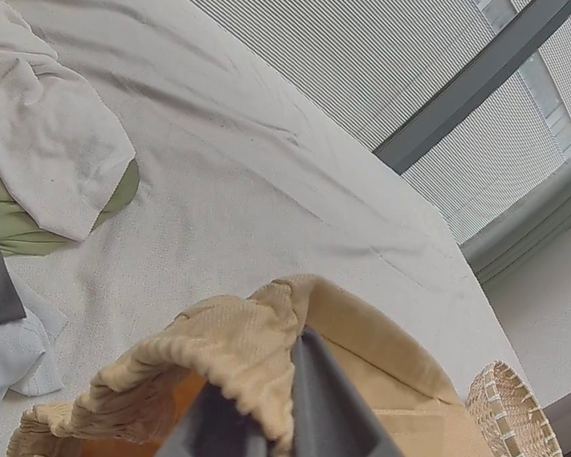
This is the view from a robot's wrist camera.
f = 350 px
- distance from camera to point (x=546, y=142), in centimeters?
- around 142.7 centimeters
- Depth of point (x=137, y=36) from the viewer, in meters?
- around 0.493 meters
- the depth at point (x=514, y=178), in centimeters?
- around 155.0 centimeters
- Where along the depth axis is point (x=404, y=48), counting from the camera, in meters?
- around 1.186 meters
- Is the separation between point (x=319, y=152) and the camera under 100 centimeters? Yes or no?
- yes
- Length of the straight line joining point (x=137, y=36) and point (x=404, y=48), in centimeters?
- around 106.4 centimeters
